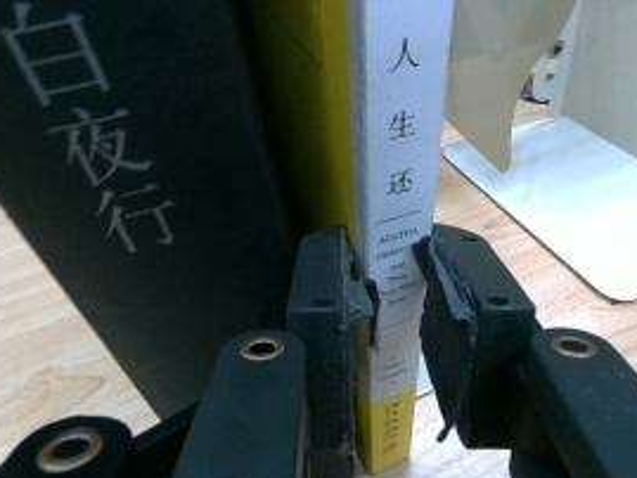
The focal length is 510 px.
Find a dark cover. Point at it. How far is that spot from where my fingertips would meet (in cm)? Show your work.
Where the fingertips would meet: at (402, 313), depth ≈ 11.2 cm
Dark cover: at (84, 95), depth ≈ 6.2 cm
Ahead = object depth - fingertip depth = 6.2 - 11.2 = -5.0 cm
Right of the fingertips ≈ -4.4 cm
Down from the fingertips ≈ -3.0 cm
Total distance = √(ahead² + right² + down²) = √((-5.0)² + (-4.4)² + (-3.0)²) = 7.3 cm
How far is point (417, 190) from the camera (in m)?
0.09
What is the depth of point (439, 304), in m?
0.09
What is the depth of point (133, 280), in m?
0.08
